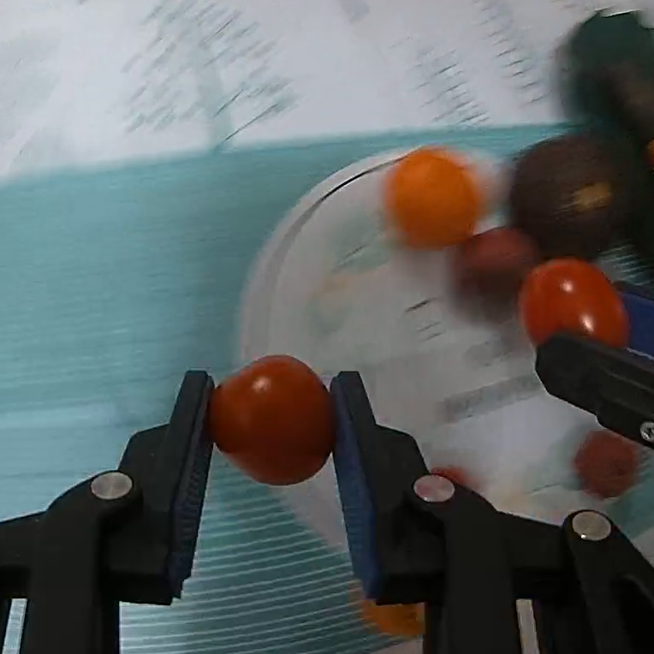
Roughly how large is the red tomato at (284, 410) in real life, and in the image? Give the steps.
Actual size ≈ 2.5 cm
Endpoints: (233, 462), (318, 377)
Apparent size = √((318 - 233)² + (462 - 377)²) = 120 px
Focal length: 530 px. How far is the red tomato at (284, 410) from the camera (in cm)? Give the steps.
Distance = focal length × actual size / apparent size = 530 × 2.5 / 120 = 11.0 cm
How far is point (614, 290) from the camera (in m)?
0.12
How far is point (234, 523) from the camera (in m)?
0.17
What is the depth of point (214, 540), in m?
0.17
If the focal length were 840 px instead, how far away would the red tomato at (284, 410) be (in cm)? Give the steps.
Distance = focal length × actual size / apparent size = 840 × 2.5 / 120 = 17.5 cm
